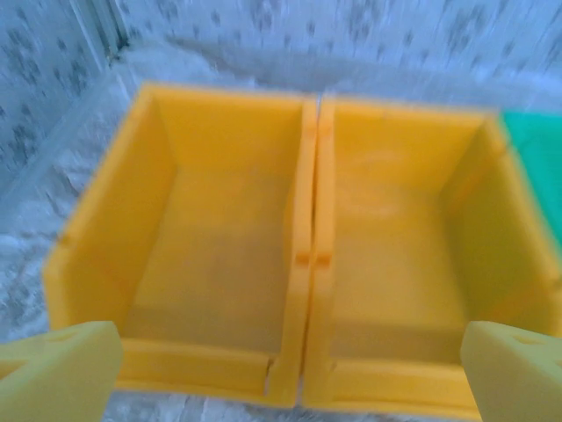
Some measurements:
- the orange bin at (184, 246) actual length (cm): 18.1
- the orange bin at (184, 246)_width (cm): 11.9
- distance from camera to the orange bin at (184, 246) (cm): 24.8
